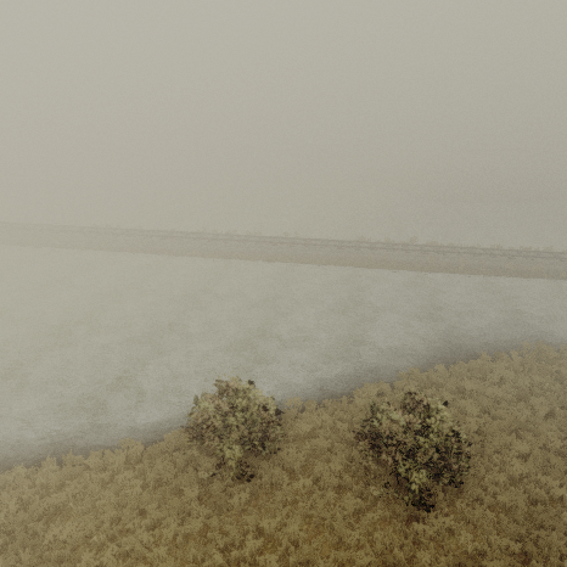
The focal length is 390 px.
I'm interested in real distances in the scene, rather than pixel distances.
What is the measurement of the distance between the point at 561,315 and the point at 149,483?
24.4 metres

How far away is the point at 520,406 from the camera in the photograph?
48.8 ft

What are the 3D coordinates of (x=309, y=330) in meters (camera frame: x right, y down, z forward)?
(1.53, 2.61, 21.68)

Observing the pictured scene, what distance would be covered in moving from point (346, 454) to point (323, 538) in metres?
2.76

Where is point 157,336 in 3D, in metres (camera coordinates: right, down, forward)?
(-6.58, 2.80, 21.27)

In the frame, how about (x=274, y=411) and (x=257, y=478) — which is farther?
(x=274, y=411)

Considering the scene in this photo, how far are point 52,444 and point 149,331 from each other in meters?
8.23

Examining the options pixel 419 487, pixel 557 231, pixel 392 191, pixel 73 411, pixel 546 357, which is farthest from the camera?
pixel 392 191

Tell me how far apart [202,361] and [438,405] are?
11673 mm

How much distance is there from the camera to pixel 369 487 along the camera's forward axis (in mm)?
11569

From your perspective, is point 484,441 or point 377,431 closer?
point 377,431

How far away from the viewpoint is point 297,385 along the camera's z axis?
55.8 feet

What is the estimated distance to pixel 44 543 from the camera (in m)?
10.3

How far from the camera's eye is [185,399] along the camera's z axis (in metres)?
16.3

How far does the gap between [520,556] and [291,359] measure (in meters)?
11.3

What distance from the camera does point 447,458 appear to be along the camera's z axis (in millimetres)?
11842

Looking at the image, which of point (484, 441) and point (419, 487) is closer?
point (419, 487)

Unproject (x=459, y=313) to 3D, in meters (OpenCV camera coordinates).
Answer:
(10.94, 1.85, 23.34)

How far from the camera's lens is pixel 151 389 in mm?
17012

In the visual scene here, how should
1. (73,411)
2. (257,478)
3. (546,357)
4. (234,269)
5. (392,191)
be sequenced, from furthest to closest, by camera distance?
(392,191), (234,269), (546,357), (73,411), (257,478)
